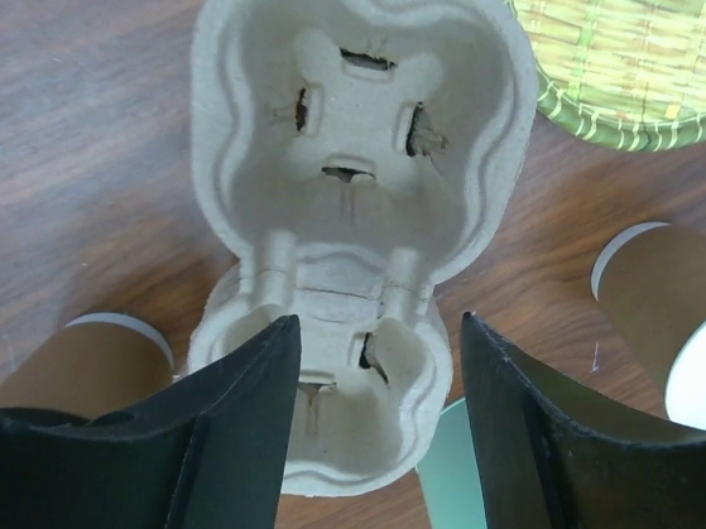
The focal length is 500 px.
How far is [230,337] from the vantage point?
0.196 m

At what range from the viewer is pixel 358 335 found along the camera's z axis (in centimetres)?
24.0

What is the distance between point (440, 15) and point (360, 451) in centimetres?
18.7

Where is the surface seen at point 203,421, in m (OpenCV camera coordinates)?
(-0.022, 0.024, 0.076)

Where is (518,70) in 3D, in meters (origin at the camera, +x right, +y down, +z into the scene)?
(0.051, -0.060, 0.150)

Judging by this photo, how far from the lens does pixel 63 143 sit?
22.4cm

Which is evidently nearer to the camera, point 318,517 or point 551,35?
point 551,35

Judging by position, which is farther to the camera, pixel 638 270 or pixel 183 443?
pixel 638 270

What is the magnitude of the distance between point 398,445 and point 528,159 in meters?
0.153

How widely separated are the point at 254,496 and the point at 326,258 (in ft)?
0.319

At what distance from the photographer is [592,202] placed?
0.259 meters

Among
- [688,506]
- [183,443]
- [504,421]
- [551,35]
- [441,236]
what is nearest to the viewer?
[688,506]

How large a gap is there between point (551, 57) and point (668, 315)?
0.406ft

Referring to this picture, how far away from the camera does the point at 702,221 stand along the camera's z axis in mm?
271

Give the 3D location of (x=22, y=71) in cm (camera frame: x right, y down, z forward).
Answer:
(-13.5, -7.9, 21.0)

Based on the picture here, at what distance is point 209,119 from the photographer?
0.512 feet

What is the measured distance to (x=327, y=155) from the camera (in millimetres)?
200

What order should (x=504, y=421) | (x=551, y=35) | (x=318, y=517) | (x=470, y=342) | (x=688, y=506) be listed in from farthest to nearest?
1. (x=318, y=517)
2. (x=551, y=35)
3. (x=470, y=342)
4. (x=504, y=421)
5. (x=688, y=506)

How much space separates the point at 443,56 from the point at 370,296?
90mm

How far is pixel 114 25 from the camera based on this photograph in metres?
0.205

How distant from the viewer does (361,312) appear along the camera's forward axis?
189 millimetres

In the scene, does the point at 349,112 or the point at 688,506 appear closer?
the point at 688,506

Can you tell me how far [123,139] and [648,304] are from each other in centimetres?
25.2
